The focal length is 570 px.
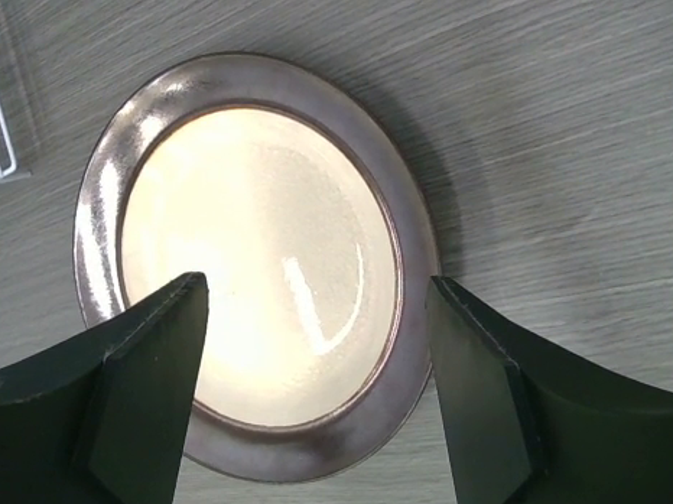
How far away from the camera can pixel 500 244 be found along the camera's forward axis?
26.2 cm

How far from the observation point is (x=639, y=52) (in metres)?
0.23

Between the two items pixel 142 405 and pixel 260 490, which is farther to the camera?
pixel 260 490

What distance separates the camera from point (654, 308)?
24.0 cm

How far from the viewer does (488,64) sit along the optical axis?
0.817 feet

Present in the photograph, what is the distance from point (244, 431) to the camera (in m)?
0.30

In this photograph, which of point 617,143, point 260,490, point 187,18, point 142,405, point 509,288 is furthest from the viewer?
point 260,490

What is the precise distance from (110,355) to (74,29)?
0.33 metres

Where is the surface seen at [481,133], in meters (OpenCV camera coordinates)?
(0.066, -0.054, 0.256)

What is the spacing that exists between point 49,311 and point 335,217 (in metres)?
0.25

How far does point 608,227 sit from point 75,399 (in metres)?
0.23

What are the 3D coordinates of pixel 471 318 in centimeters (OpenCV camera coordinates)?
(2.6, 1.3, 11.1)

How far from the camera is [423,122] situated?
0.872 feet

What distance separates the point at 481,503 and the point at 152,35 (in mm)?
309

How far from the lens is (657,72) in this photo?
223 millimetres

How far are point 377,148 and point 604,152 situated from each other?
0.10 m

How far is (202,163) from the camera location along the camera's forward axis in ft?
0.95

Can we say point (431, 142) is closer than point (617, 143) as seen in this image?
No

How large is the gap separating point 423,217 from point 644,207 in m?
0.09

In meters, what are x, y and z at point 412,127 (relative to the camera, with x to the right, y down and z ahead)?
(0.036, -0.060, 0.269)

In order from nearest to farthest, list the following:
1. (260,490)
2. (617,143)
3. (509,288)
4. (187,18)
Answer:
(617,143), (509,288), (187,18), (260,490)

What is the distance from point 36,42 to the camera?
1.186ft

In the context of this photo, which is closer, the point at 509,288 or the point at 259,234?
the point at 509,288
